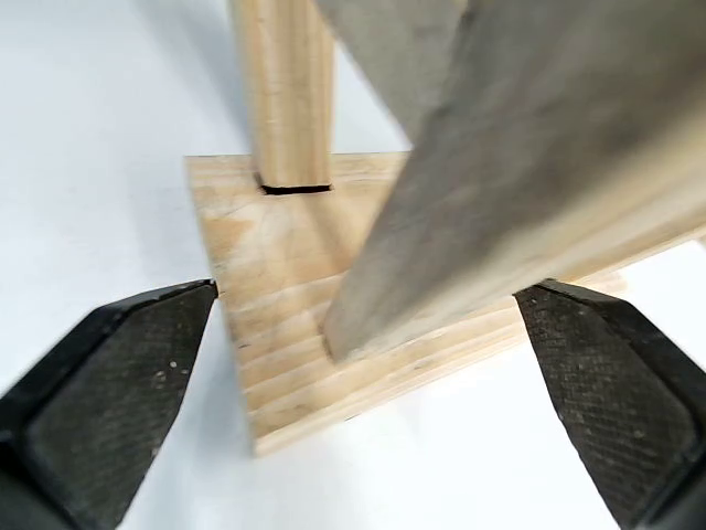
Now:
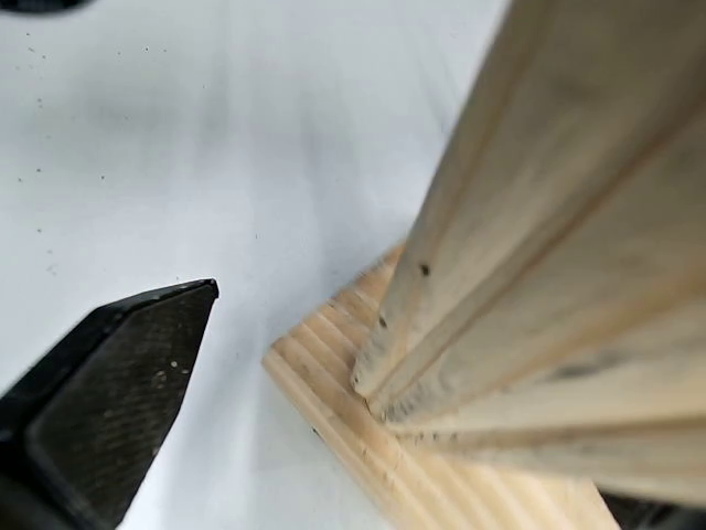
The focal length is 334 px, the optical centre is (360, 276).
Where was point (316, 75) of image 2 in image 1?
[128, 24]
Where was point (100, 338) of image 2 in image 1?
on the gripper
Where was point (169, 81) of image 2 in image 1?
out of view
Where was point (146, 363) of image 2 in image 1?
on the gripper
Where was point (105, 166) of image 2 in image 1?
out of view
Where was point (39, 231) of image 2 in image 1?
out of view
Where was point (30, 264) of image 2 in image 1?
out of view
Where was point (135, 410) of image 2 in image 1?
on the gripper
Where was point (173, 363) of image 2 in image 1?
on the gripper
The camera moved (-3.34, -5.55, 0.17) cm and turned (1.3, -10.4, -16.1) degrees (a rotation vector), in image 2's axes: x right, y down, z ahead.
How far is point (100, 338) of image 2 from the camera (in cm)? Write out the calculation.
In image 1: it moves with the camera, so can't triangulate
Depth ≈ 6.0 cm
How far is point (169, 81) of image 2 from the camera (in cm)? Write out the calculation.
In image 1: out of view, so can't triangulate
Depth ≈ 22.6 cm
